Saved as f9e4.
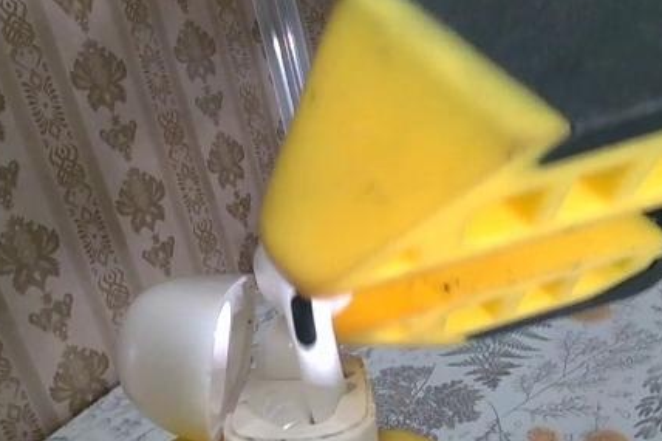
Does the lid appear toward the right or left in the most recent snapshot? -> left
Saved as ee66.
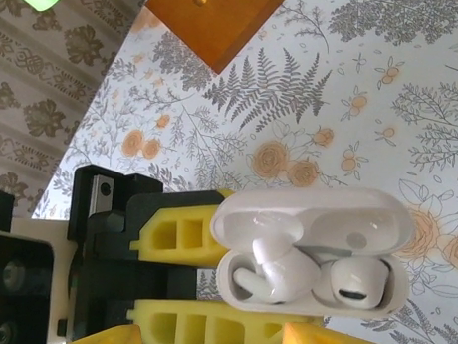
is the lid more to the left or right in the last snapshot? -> right
